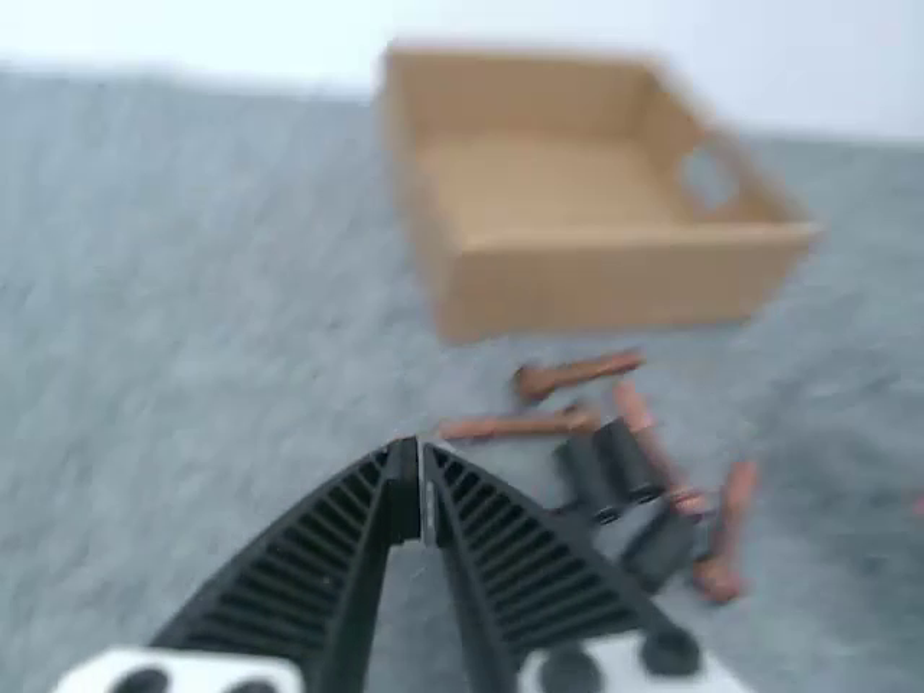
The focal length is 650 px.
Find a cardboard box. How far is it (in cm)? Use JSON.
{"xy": [572, 201], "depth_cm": 42.4}
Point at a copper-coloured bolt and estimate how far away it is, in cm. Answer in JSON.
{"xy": [534, 381], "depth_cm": 30.0}
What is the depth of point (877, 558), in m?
0.29
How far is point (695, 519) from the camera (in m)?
0.27
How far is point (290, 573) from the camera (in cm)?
9.0
